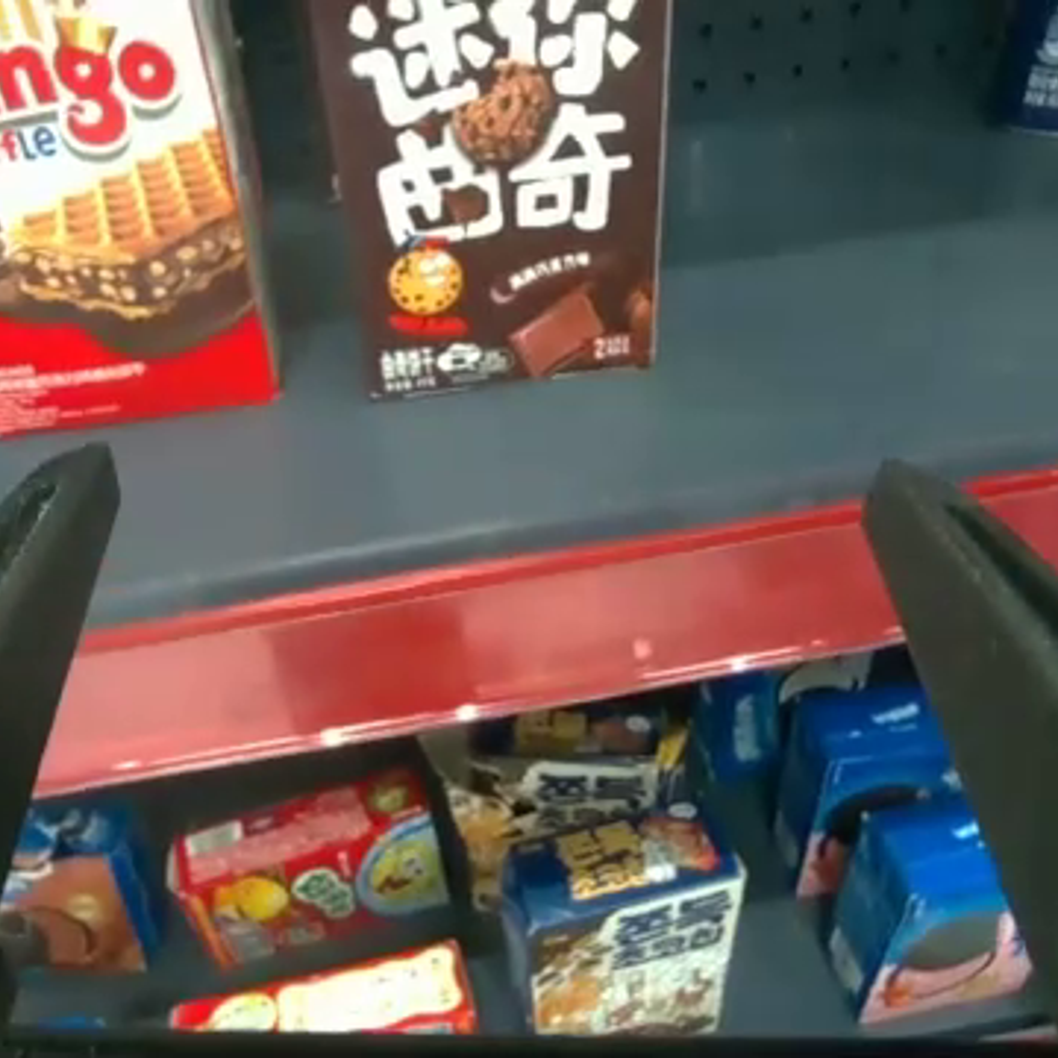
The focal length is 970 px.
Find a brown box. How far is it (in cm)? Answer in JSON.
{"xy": [495, 98], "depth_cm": 25.2}
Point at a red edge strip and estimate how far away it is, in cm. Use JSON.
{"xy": [392, 656], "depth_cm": 25.3}
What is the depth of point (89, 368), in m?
0.299
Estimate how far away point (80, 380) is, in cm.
30.2
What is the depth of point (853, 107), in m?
0.477
